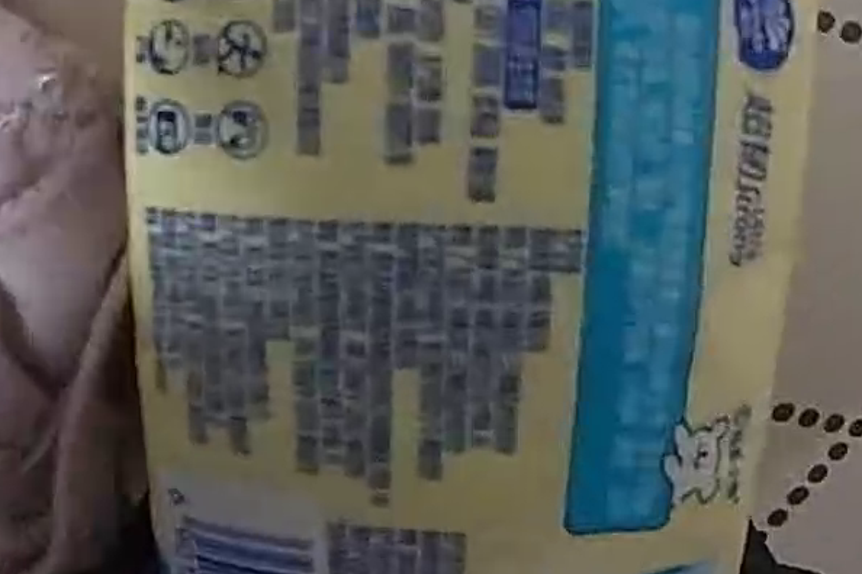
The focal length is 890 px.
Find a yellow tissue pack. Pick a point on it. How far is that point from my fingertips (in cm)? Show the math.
Where the fingertips would meet: at (433, 483), depth ≈ 13.1 cm
Yellow tissue pack: at (427, 280), depth ≈ 7.9 cm
Ahead = object depth - fingertip depth = 7.9 - 13.1 = -5.2 cm
Right of the fingertips ≈ 0.0 cm
Down from the fingertips ≈ -3.2 cm
Distance = sqrt(ahead^2 + right^2 + down^2) = sqrt((-5.2)^2 + 0.0^2 + (-3.2)^2) = 6.1 cm
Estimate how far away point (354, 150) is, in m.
0.077
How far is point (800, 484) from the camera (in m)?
0.104
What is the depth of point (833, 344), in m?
0.101
